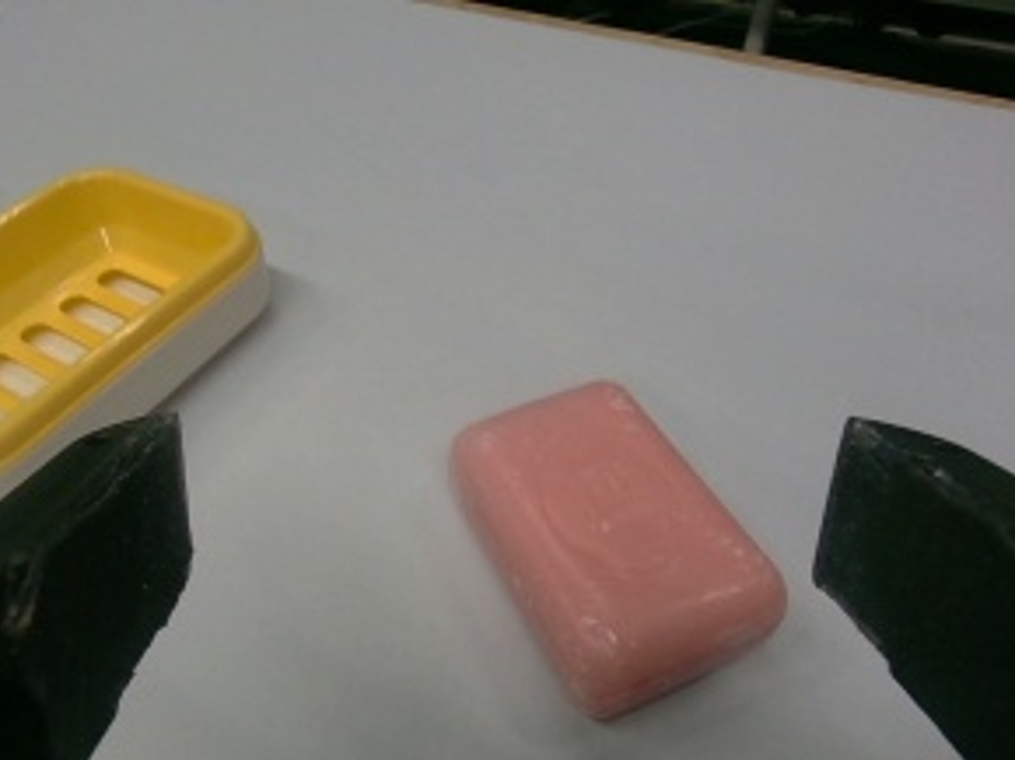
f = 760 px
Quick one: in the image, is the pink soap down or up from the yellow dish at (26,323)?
down
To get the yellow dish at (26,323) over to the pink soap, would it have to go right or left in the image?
right
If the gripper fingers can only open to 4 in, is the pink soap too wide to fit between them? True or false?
false
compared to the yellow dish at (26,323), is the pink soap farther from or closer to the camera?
closer
